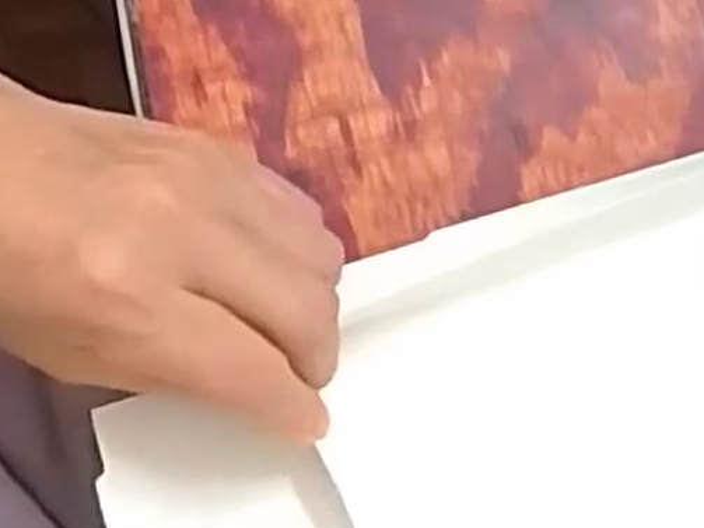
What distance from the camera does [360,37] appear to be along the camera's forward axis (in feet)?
1.162

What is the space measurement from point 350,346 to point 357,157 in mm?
62

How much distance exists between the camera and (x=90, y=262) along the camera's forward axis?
25.6 centimetres

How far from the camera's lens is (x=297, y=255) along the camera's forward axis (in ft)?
0.926

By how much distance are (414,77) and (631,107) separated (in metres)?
0.074

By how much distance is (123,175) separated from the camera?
271 mm

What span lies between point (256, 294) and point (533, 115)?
128 millimetres

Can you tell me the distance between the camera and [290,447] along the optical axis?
338 mm

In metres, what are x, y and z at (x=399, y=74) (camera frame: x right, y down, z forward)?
(0.016, -0.064, 0.353)

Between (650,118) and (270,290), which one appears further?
(650,118)

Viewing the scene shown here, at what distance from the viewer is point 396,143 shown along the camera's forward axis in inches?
13.84

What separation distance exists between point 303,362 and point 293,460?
63mm

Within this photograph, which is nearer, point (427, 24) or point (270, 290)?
point (270, 290)

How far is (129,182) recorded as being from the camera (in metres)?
0.269

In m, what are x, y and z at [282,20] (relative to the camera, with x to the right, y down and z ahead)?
(-0.024, -0.082, 0.352)

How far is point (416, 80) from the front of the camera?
35.2 centimetres

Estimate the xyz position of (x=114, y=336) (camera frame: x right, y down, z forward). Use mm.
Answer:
(-57, 17, 262)

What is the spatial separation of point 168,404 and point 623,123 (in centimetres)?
17.3

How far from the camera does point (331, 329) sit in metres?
0.284

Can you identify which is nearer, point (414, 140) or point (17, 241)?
point (17, 241)
